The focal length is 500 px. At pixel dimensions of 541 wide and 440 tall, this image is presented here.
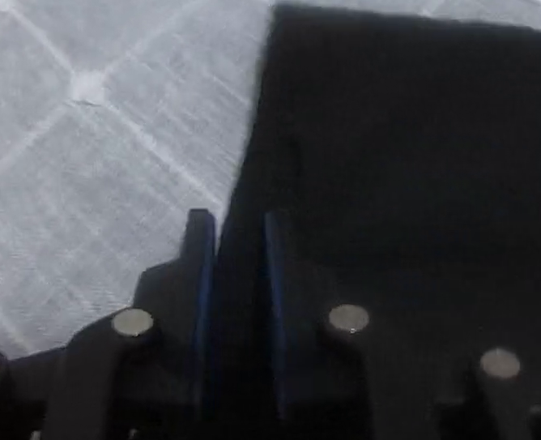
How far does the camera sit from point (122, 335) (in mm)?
74

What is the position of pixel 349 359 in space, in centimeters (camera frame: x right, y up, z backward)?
(1.2, -2.2, -7.5)

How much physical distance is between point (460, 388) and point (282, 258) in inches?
1.62

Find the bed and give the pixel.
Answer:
(112, 14)

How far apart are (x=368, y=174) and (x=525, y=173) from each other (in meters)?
0.047

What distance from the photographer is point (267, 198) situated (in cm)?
12.2

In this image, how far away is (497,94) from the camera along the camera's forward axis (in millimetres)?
134

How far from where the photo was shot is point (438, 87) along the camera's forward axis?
13.3 centimetres

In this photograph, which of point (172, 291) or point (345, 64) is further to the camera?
point (345, 64)

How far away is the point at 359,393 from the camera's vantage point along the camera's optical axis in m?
0.071

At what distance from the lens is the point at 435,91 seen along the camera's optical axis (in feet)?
0.434

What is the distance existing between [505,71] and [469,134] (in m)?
0.027

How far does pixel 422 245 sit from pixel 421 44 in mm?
59

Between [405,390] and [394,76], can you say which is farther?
[394,76]

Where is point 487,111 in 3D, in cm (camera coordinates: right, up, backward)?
(6.3, 2.9, -13.2)

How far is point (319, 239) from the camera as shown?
0.121 metres

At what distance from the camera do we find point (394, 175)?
0.126m

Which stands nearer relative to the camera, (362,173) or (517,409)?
(517,409)
